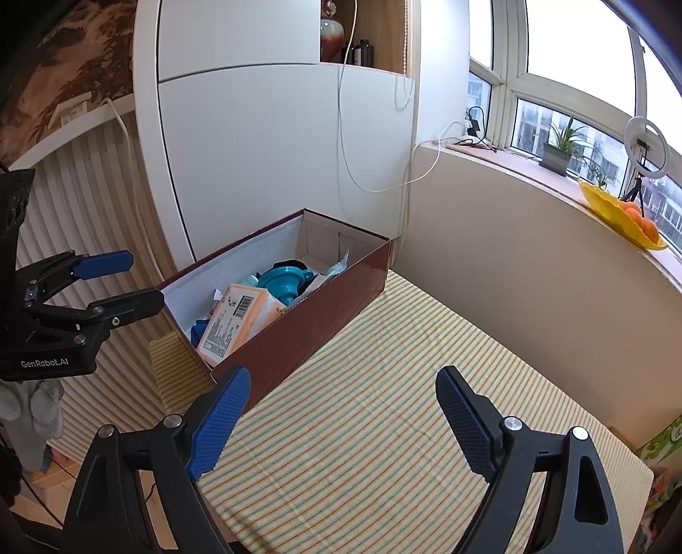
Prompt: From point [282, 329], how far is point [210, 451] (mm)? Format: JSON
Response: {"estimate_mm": 204}

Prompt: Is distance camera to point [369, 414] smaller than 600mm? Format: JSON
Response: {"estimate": true}

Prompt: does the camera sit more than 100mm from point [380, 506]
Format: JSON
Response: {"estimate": true}

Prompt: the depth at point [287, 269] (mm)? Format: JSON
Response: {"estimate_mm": 334}

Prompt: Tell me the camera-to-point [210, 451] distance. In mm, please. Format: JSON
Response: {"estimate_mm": 66}

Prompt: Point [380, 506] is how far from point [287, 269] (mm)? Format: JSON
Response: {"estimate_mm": 303}

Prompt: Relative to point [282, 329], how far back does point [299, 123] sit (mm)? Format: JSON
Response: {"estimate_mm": 185}

